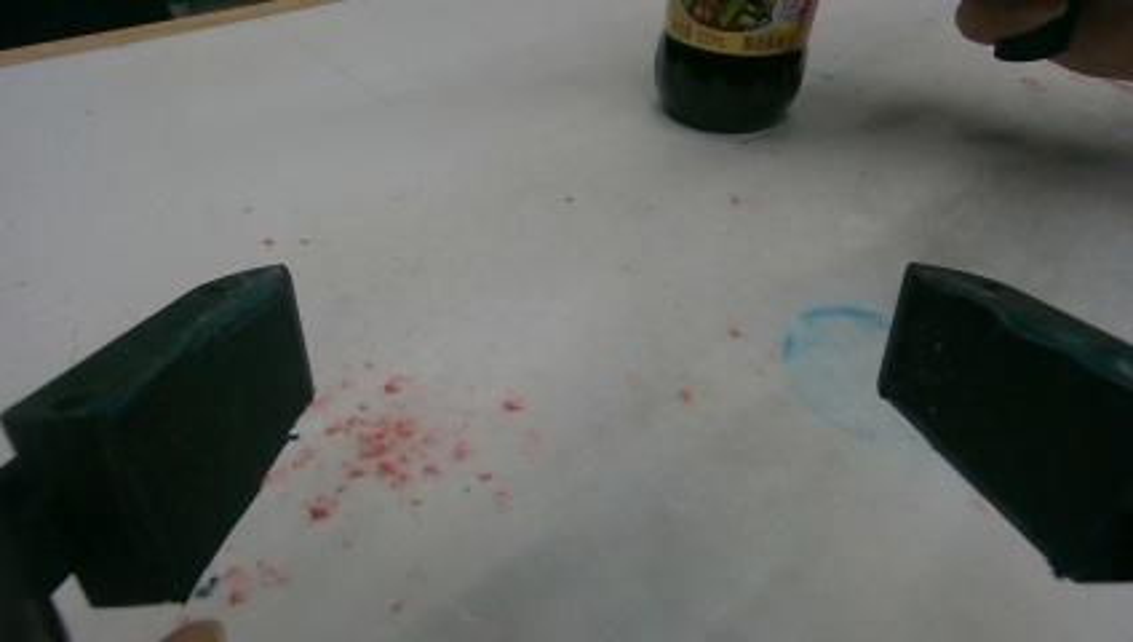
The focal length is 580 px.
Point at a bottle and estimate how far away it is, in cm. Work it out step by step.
Location: (733, 62)
Edge pixels: (656, 66), (805, 66)
Apparent size = 805 - 656 = 149 px
Real size ~ 6.3 cm
Depth = focal length * real size / apparent size = 580 * 6.3 / 149 = 24.5 cm
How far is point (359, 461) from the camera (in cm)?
13.5
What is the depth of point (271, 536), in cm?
12.2
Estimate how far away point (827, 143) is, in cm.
25.2
